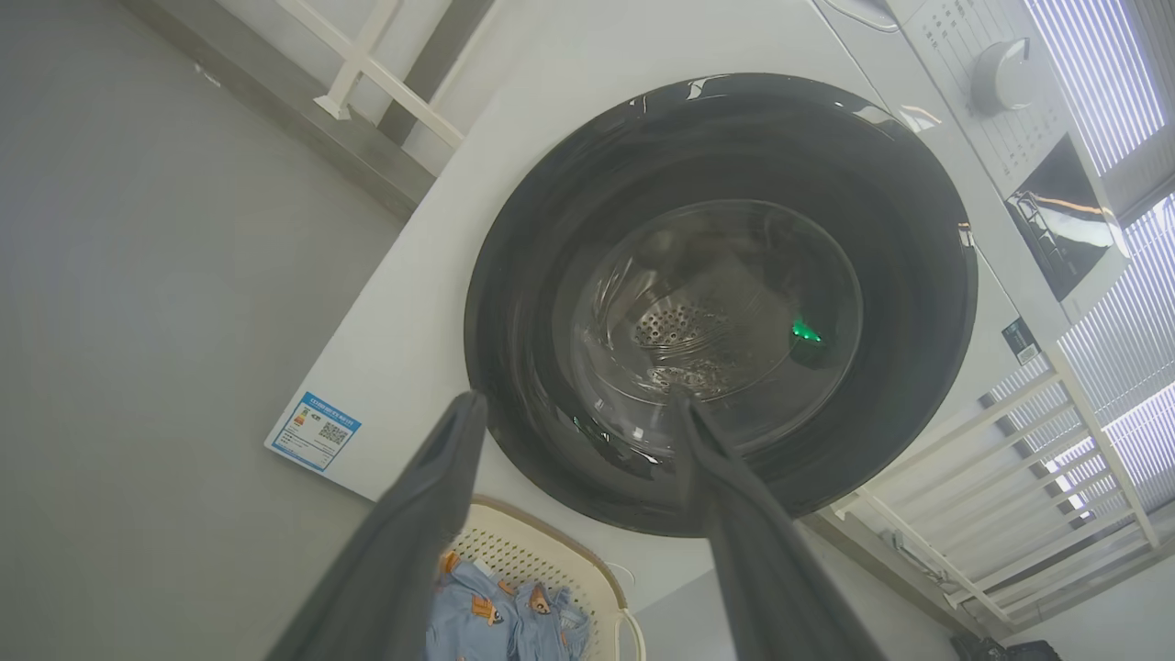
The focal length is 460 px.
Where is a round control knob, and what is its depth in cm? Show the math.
Location: (1005, 75)
Edge pixels: (995, 43), (1007, 110)
Size in pixels = √((1007 − 995)² + (110 − 43)²) = 68 px
True size ≈ 5.1 cm
Depth = focal length × true size / size in pixels = 460 × 5.1 / 68 = 34.5 cm
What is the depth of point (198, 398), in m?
0.52
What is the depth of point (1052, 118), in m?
0.35
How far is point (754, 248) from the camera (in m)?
0.42
